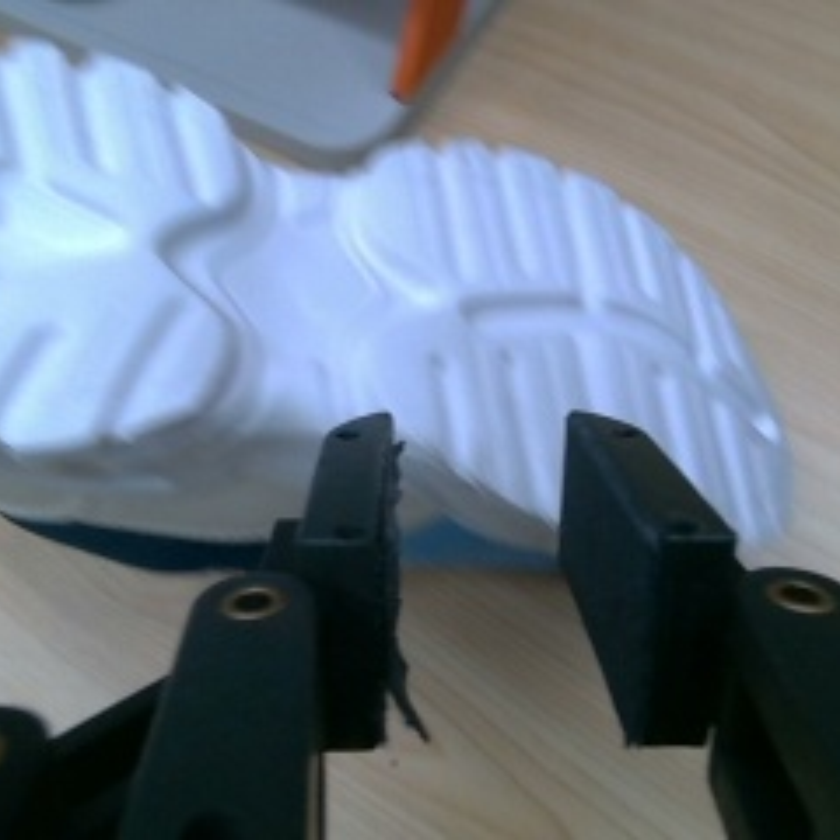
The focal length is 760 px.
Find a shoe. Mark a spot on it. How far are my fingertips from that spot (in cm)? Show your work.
Where the fingertips would meet: at (475, 464), depth ≈ 11.2 cm
Shoe: at (12, 281), depth ≈ 12.5 cm
Ahead = object depth − fingertip depth = 12.5 − 11.2 = 1.3 cm
Right of the fingertips ≈ -7.5 cm
Down from the fingertips ≈ -2.9 cm
Distance = √(ahead² + right² + down²) = √(1.3² + (-7.5)² + (-2.9)²) = 8.1 cm
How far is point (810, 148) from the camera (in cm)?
25.8
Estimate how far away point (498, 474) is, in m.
0.138
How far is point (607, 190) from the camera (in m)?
0.190
